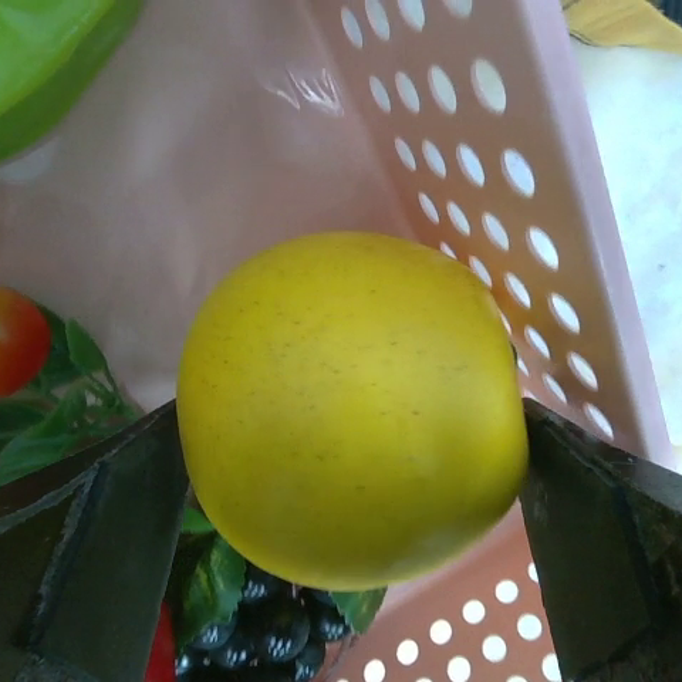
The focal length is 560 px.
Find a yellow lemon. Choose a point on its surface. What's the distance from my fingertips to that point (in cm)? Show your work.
Where the fingertips would meet: at (353, 413), depth: about 14.9 cm
Yellow lemon: at (353, 425), depth: about 9.5 cm
Forward = object depth - fingertip depth = 9.5 - 14.9 = -5.4 cm
Right of the fingertips: about 0.0 cm
Down from the fingertips: about -0.5 cm
Distance = sqrt(forward^2 + right^2 + down^2) = sqrt((-5.4)^2 + 0.0^2 + (-0.5)^2) = 5.4 cm
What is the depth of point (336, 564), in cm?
10.1
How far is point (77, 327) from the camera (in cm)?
13.4
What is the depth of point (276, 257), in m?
0.111
